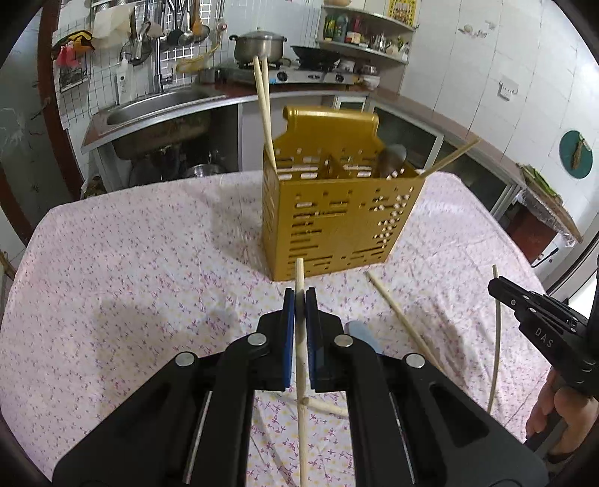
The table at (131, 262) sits 0.23 m from the camera.
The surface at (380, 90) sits 1.41 m from the camera.
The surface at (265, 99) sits 0.17 m from the camera.
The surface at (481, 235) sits 0.36 m from the camera.
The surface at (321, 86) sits 1.03 m from the camera.
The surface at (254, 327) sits 0.21 m from the camera.
